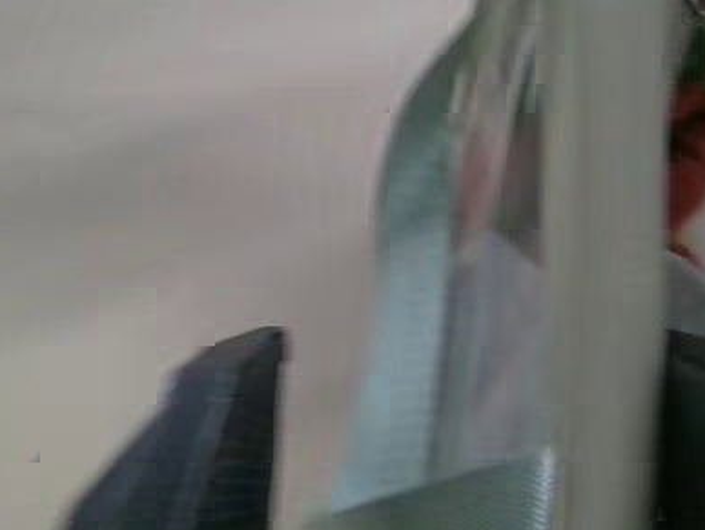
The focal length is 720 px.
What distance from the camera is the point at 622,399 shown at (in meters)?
0.07

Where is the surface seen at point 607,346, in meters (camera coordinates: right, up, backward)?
(0.027, -0.009, -0.075)

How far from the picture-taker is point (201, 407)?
7.4 cm

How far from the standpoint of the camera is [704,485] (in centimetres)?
7.0

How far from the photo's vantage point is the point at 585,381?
0.07m

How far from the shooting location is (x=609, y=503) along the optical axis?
0.07 metres

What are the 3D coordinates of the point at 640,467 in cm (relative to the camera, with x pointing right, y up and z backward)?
(3.1, -2.2, -7.5)

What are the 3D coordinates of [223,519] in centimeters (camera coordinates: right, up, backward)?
(-1.2, -2.4, -6.7)

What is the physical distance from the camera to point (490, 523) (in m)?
0.08

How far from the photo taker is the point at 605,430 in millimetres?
74

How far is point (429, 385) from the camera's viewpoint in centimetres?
14.7

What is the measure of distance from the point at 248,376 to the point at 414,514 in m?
0.03

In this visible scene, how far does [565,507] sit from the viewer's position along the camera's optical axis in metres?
0.07
